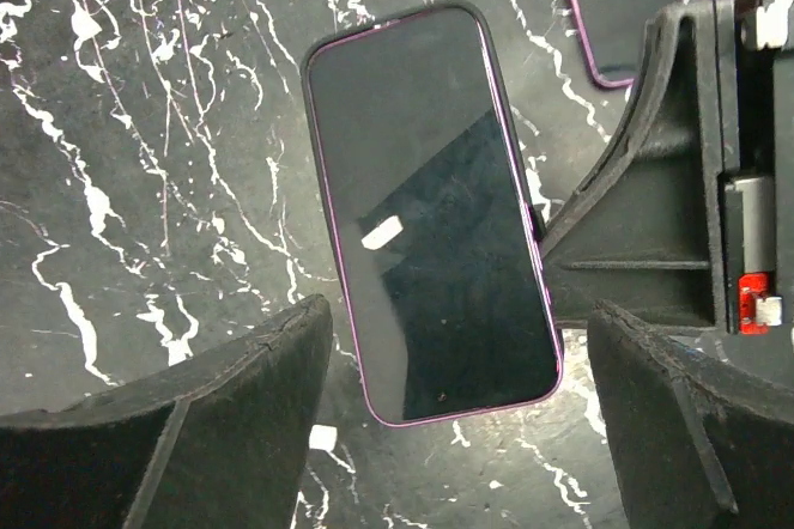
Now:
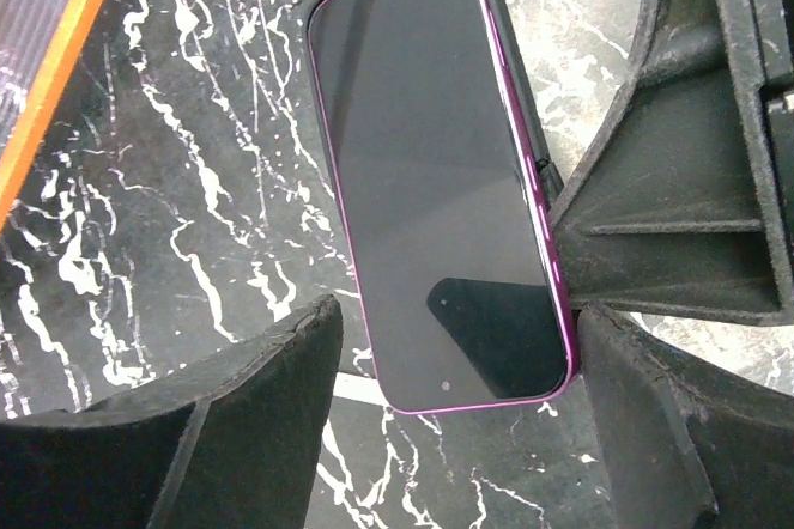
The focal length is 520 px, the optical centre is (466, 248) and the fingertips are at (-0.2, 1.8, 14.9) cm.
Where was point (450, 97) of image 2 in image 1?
[460, 154]
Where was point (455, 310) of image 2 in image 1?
[455, 328]
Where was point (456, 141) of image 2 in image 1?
[461, 187]
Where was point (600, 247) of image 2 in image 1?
[575, 278]
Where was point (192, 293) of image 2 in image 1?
[56, 328]
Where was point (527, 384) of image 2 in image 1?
[523, 389]
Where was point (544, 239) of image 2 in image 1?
[539, 269]
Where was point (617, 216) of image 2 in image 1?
[593, 254]
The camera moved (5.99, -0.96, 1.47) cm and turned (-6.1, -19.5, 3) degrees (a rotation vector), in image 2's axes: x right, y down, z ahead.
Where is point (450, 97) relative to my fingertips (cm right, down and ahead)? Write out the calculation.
In image 1: (460, 154)
Lens distortion: small
With the camera's turn undone = (460, 154) rotated by (6.1, 19.5, -3) degrees = (639, 84)
Parallax in x = 639 - 450 = 189 px
Pixels from centre = 639 - 466 = 173 px
Depth = (focal length × move right - pixels from centre × move ahead) / parallax = (520 × 5.99 - 173 × 1.47) / 189 = (3114.8 - 254.31) / 189 = 2860.49 / 189 = 15.1 cm
Right of the camera = (x - centre x) × depth / focal length = (450 - 466) × 15.1 / 520 = -0.5 cm
Down from the camera = (y - centre y) × depth / focal length = (97 - 248) × 15.1 / 520 = -4.4 cm
From the fingertips = (right, down, depth) - fingertips = (-0.5, -4.4, 15.1) - (-0.2, 1.8, 14.9) = (-0.3, -6.2, 0.2) cm
Between the fingers? no
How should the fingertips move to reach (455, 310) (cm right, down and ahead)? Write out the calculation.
In image 1: (455, 328)
Lens distortion: small
With the camera's turn undone = (455, 328) rotated by (6.1, 19.5, -3) degrees = (640, 270)
Parallax in x = 640 - 455 = 185 px
Pixels from centre = 640 - 466 = 174 px
Depth = (focal length × move right - pixels from centre × move ahead) / parallax = (520 × 5.99 - 174 × 1.47) / 185 = (3114.8 - 255.78) / 185 = 2859.02 / 185 = 15.5 cm
Right of the camera = (x - centre x) × depth / focal length = (455 - 466) × 15.5 / 520 = -0.3 cm
Down from the camera = (y - centre y) × depth / focal length = (310 - 248) × 15.5 / 520 = 1.8 cm
From the fingertips = (right, down, depth) - fingertips = (-0.3, 1.8, 15.5) - (-0.2, 1.8, 14.9) = (-0.1, 0.0, 0.6) cm
Between the fingers? yes
